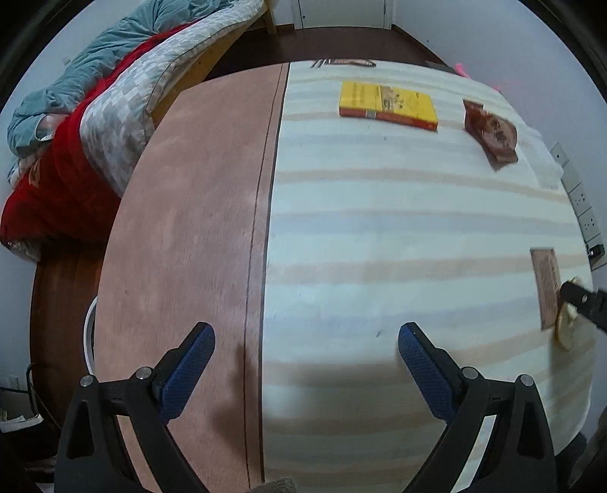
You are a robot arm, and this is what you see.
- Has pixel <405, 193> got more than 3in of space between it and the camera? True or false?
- True
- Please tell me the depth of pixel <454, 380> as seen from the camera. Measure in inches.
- About 2.4in
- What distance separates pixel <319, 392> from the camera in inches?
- About 5.0in
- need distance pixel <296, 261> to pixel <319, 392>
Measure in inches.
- About 3.5in
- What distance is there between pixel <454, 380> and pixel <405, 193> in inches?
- About 5.7in
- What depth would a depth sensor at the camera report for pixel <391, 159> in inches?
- About 7.1in
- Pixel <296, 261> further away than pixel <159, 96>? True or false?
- False
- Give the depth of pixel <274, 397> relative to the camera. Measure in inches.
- About 5.1in
